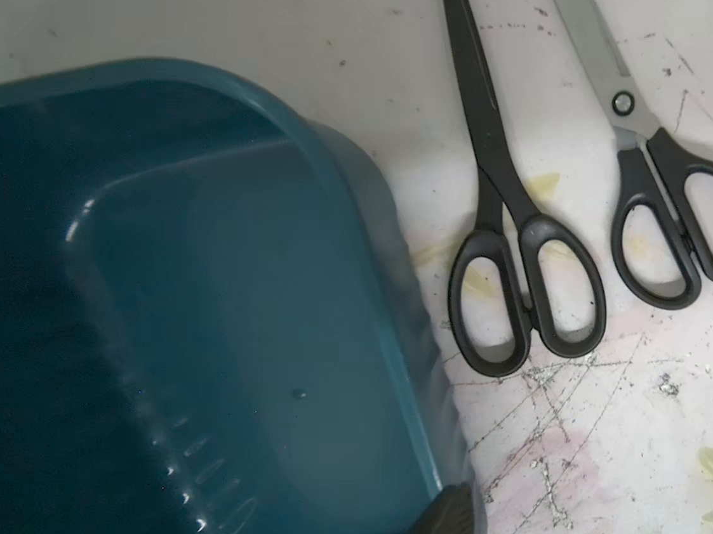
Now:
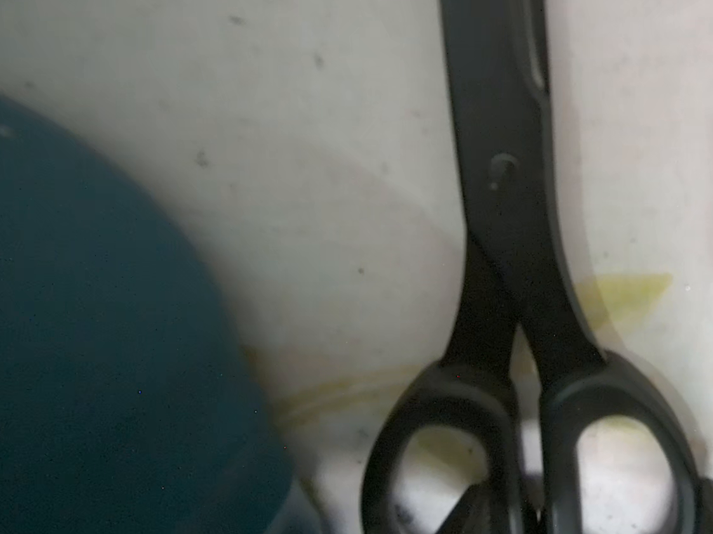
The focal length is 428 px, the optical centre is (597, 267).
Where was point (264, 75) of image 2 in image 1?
[399, 118]
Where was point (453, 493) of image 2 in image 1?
[481, 306]
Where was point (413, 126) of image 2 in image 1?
[452, 128]
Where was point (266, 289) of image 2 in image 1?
[396, 206]
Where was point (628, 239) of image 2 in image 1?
[539, 160]
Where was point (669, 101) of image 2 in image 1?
[543, 103]
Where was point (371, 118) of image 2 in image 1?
[437, 127]
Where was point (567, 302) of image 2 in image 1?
[518, 187]
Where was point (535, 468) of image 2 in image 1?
[522, 282]
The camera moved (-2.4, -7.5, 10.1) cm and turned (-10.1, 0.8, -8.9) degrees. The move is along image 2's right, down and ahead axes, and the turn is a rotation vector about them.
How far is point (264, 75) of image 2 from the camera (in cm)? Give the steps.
Same point in image 1: (399, 118)
Lens distortion: small, but non-square pixels can throw off triangulation
Estimated depth ≈ 6.4 cm
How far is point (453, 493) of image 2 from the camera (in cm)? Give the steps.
Same point in image 1: (481, 306)
Lens distortion: small, but non-square pixels can throw off triangulation
Estimated depth ≈ 9.7 cm
